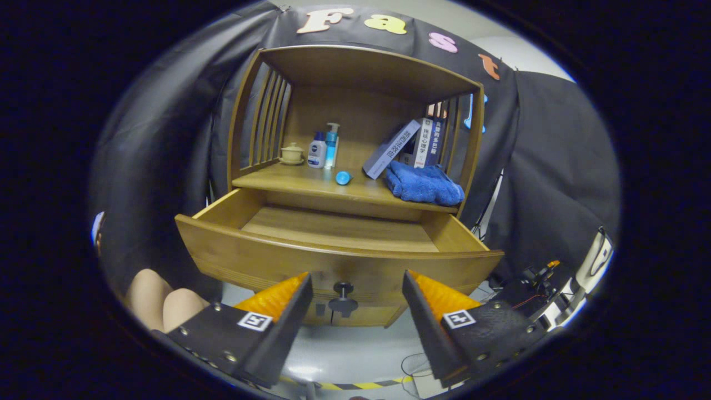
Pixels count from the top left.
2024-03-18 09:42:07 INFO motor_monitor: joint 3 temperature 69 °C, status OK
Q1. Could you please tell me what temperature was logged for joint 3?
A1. 69 °C

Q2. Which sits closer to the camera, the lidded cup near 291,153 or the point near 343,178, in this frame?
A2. the point near 343,178

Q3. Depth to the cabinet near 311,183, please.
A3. approximately 0.428m

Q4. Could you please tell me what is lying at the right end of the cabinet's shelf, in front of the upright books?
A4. A folded blue towel

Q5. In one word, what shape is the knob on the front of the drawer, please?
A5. Round

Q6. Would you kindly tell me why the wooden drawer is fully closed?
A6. The drawer isn't closed; it is pulled open.

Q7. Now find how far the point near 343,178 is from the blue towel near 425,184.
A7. approximately 0.193m

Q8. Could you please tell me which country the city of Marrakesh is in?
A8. Morocco

